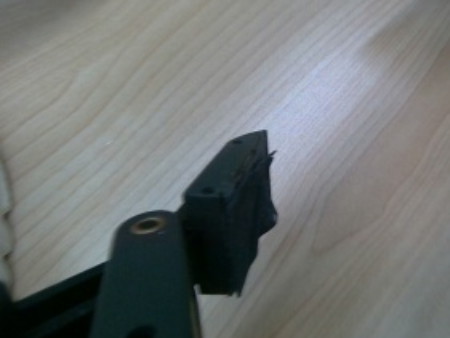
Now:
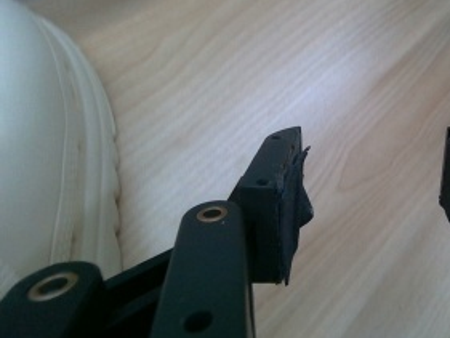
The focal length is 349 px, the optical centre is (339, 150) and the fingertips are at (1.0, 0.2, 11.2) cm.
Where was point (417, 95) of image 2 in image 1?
[415, 109]
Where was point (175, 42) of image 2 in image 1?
[94, 74]
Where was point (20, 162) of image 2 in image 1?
out of view
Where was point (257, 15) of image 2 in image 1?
[200, 27]
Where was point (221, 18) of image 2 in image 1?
[155, 37]
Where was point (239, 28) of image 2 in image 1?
[178, 46]
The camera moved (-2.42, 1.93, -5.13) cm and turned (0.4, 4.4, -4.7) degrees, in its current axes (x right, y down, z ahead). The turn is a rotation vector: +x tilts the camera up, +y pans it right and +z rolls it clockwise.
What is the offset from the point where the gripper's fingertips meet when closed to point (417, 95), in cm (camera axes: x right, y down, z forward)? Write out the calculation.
In image 1: (415, 109)
Lens distortion: small
Corrected for the turn = (415, 109) rotated by (-0.4, -4.4, 4.7) degrees = (390, 117)
Shift in x = 390 − 417 = -27 px
Pixels from centre = 390 − 339 = 51 px
Depth = (focal length × move right − pixels from centre × move ahead) / shift = (349 × (-2.42) − 51 × (-5.13)) / (-27) = (-844.58 − (-261.63)) / (-27) = -582.95 / (-27) = 21.6 cm
Right of the camera = (x − centre x) × depth / focal length = (417 − 339) × 21.6 / 349 = 4.8 cm
Down from the camera = (y − centre y) × depth / focal length = (95 − 150) × 21.6 / 349 = -3.4 cm
Offset = (right, down, depth) − fingertips = (4.8, -3.4, 21.6) − (1.0, 0.2, 11.2) = (3.8, -3.6, 10.4) cm
If I closed now, would that point be between the fingertips? no
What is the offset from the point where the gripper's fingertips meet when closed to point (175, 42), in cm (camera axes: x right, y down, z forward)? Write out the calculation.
In image 1: (94, 74)
Lens distortion: small
Corrected for the turn = (94, 74) rotated by (-0.4, -4.4, 4.7) degrees = (60, 50)
Shift in x = 60 − 175 = -115 px
Pixels from centre = 60 − 339 = -279 px
Depth = (focal length × move right − pixels from centre × move ahead) / shift = (349 × (-2.42) − (-279) × (-5.13)) / (-115) = (-844.58 − 1431.27) / (-115) = -2275.85 / (-115) = 19.8 cm
Right of the camera = (x − centre x) × depth / focal length = (175 − 339) × 19.8 / 349 = -9.3 cm
Down from the camera = (y − centre y) × depth / focal length = (42 − 150) × 19.8 / 349 = -6.1 cm
Offset = (right, down, depth) − fingertips = (-9.3, -6.1, 19.8) − (1.0, 0.2, 11.2) = (-10.3, -6.3, 8.6) cm
If I closed now, would that point be between the fingertips? no
